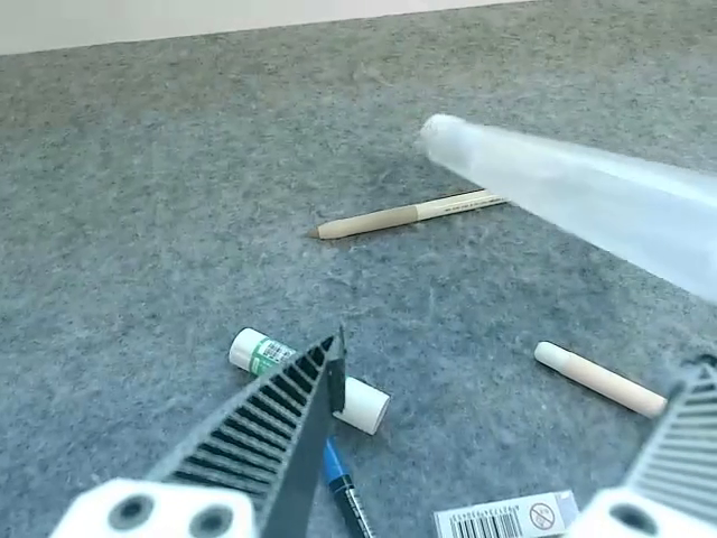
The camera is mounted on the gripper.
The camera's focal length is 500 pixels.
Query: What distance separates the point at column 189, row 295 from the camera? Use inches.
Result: About 11.2 in
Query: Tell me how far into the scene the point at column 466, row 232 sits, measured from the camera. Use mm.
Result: About 316 mm
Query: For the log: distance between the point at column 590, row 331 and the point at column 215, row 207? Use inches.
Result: About 9.2 in
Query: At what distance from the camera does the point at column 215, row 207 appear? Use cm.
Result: About 32.6 cm
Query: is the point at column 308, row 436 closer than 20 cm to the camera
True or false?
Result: True
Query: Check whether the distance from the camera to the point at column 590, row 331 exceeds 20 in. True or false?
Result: False
